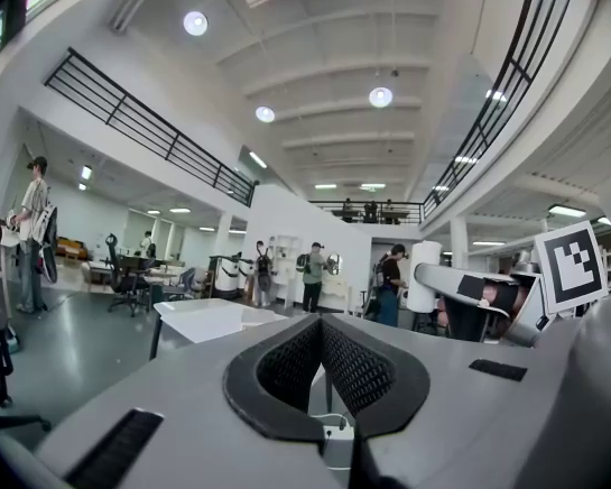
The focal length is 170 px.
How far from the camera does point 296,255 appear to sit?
4.602 metres

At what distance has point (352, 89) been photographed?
3.734 m

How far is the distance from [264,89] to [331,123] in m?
2.610

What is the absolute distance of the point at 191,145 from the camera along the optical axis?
334.4 cm

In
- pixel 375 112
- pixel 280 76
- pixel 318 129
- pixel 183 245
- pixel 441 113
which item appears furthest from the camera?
pixel 183 245

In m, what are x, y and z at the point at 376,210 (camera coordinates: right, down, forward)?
(2.537, -1.215, 5.700)

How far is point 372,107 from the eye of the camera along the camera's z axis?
4.182 metres

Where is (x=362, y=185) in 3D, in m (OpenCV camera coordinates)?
(2.968, -3.055, 8.185)

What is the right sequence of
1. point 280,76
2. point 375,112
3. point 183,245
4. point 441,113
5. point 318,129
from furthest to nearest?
point 183,245 > point 318,129 > point 375,112 > point 280,76 > point 441,113

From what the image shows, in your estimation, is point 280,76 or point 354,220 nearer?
point 280,76

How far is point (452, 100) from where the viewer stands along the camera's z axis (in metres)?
2.265

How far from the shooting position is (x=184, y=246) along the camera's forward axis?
712.9 centimetres

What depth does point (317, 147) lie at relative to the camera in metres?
6.439

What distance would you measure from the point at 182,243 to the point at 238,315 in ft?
26.436

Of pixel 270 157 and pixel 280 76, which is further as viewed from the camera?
pixel 270 157

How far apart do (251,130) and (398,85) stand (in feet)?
16.078

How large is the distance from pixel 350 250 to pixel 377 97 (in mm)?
3701

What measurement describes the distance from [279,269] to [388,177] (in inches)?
272.62

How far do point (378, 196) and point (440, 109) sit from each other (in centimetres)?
626.3

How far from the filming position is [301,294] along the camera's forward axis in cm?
448.5

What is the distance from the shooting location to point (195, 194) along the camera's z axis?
361.8 centimetres

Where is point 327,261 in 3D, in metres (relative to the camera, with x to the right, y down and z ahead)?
(0.574, 0.452, 4.324)

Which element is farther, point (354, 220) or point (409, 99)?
point (354, 220)
